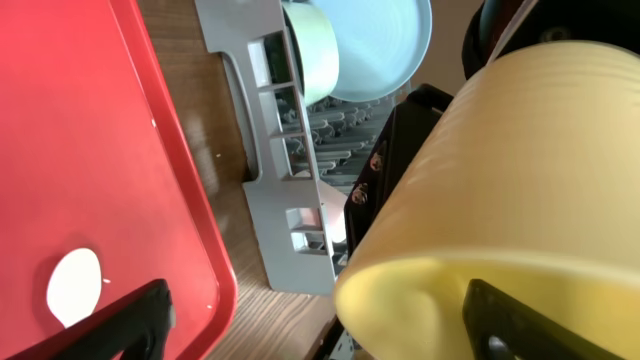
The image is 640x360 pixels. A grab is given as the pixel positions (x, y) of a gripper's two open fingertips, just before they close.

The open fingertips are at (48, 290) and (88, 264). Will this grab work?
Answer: No

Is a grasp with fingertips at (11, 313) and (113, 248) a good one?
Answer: Yes

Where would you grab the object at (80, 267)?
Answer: [[21, 303], [110, 265]]

